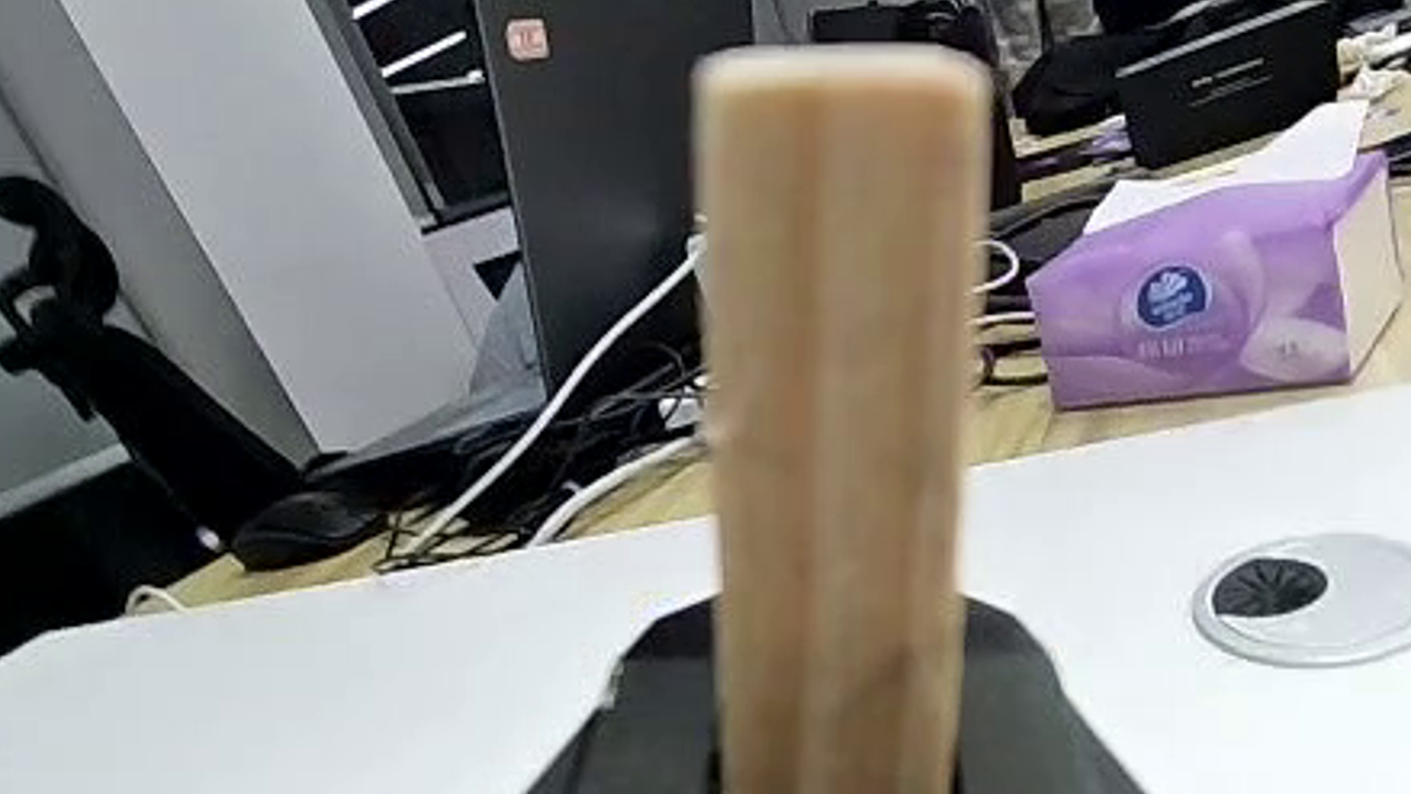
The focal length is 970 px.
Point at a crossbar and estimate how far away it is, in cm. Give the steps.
Pixel: (837, 522)
Endpoints: (718, 652), (959, 652)
Size in the image = 959 - 718 = 241 px
Real size: about 1.5 cm
Depth = focal length * real size / size in the image = 970 * 1.5 / 241 = 6.0 cm
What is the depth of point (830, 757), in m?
0.061
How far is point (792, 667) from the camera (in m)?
0.060
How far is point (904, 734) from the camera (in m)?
0.061
